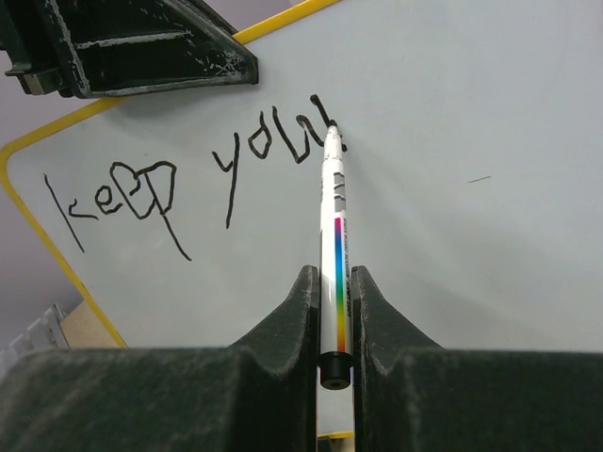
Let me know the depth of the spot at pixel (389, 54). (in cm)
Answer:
Roughly 18.6 centimeters
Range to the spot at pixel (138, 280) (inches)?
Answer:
Roughly 11.6 inches
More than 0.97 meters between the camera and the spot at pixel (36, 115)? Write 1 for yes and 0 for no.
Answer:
0
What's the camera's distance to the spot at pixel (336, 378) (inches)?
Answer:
Roughly 4.4 inches
